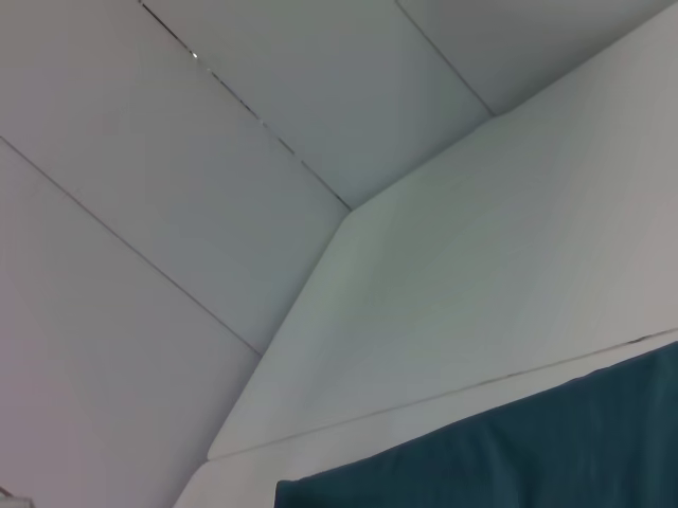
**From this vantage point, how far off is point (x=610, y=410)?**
approx. 41.8 cm

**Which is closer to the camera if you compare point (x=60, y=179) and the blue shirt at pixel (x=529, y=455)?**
the blue shirt at pixel (x=529, y=455)

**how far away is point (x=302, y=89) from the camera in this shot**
approx. 111.1 cm

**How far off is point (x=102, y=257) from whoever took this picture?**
approx. 95.0 cm

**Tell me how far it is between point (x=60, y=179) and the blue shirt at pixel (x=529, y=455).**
approx. 77.9 cm

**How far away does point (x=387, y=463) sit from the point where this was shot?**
approx. 57.2 cm

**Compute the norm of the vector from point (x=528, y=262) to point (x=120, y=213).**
approx. 63.4 cm

